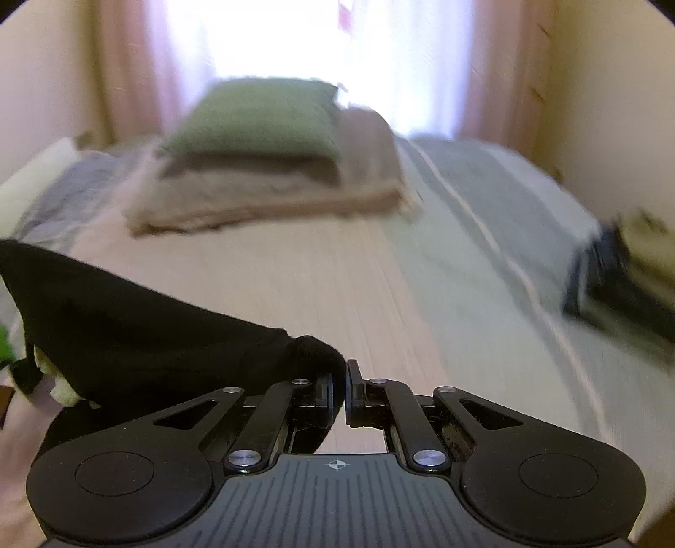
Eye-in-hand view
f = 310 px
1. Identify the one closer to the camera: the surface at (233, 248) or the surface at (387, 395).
the surface at (387, 395)
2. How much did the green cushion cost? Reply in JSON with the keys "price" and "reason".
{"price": null, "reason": "The photo doesn't show what the cushion cost, so I can't tell."}
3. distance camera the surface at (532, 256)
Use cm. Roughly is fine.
64 cm
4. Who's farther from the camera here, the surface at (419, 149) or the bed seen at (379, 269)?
the surface at (419, 149)
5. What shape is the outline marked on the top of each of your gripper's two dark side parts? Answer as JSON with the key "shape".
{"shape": "round"}
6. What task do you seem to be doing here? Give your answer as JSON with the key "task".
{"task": "handling a piece of black fabric over a bed, possibly to fold or sort laundry"}
